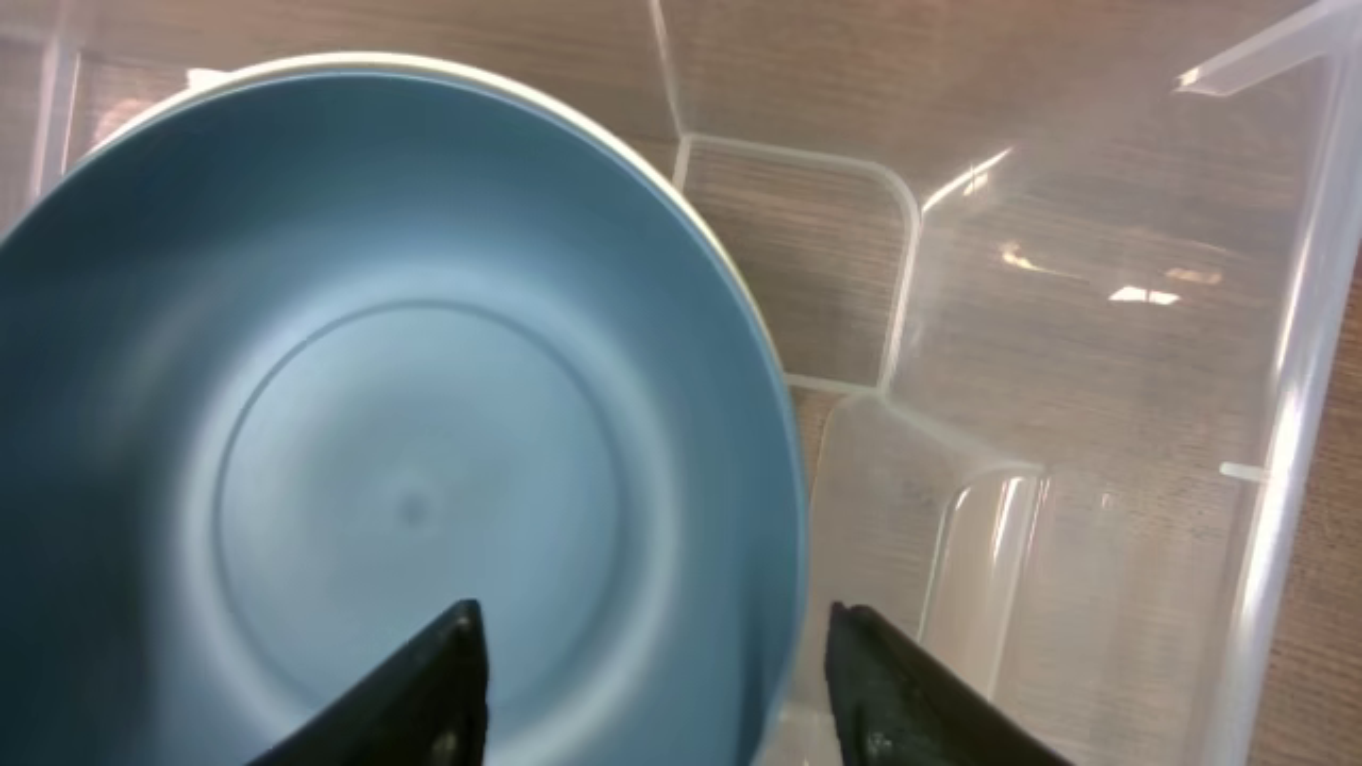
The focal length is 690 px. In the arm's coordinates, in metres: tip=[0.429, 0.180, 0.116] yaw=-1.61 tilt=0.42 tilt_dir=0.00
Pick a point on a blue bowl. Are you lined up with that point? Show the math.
Blue bowl: at (394, 394)
Where the gripper would land: (681, 514)
Offset right in the picture ≈ -0.084 m
Offset up in the picture ≈ 0.030 m
Picture right, in the arm's axes = (cos(yaw), sin(yaw)) = (cos(-1.61), sin(-1.61)) = (-0.039, -0.999)
Picture up, in the arm's axes = (-sin(yaw), cos(yaw)) = (0.999, -0.039)
Move = offset right × picture right + offset up × picture up = -0.084 × (-0.039, -0.999) + 0.030 × (0.999, -0.039) = (0.033, 0.083) m
New position = tip + move = (0.429, 0.180) + (0.033, 0.083) = (0.462, 0.263) m
Length of the move = √(0.033² + 0.083²) = 0.089 m
Lined up (within 0.02 m)? 0.089 ≥ 0.02, so no
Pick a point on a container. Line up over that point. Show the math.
Container: at (1024, 190)
Where the gripper would land: (681, 514)
Offset right in the picture ≈ 0.108 m
Offset up in the picture ≈ 0.095 m
Picture right, in the arm's axes = (cos(yaw), sin(yaw)) = (cos(-1.61), sin(-1.61)) = (-0.039, -0.999)
Picture up, in the arm's axes = (-sin(yaw), cos(yaw)) = (0.999, -0.039)
Move = offset right × picture right + offset up × picture up = 0.108 × (-0.039, -0.999) + 0.095 × (0.999, -0.039) = (0.091, -0.112) m
New position = tip + move = (0.429, 0.180) + (0.091, -0.112) = (0.520, 0.068) m
Length of the move = √(0.091² + (-0.112)²) = 0.144 m
Lined up already (within 0.02 m)? 0.144 ≥ 0.02, so no
